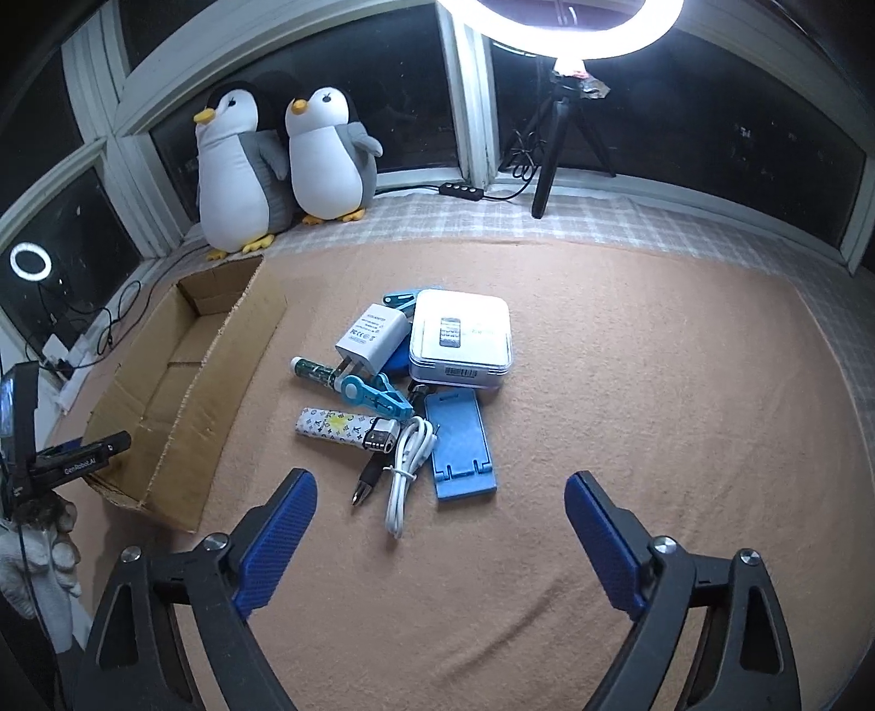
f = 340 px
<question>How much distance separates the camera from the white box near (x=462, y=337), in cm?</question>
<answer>23.0 centimetres</answer>
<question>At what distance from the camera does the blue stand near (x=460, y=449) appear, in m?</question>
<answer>0.211 metres</answer>
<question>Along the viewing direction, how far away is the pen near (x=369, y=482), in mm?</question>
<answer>203 millimetres</answer>
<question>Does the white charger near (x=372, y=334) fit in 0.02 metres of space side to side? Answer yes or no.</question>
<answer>No</answer>
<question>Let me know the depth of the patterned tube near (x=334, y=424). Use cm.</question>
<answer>22.2 centimetres</answer>
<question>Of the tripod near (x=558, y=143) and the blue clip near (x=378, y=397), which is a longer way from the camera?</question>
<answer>The tripod</answer>
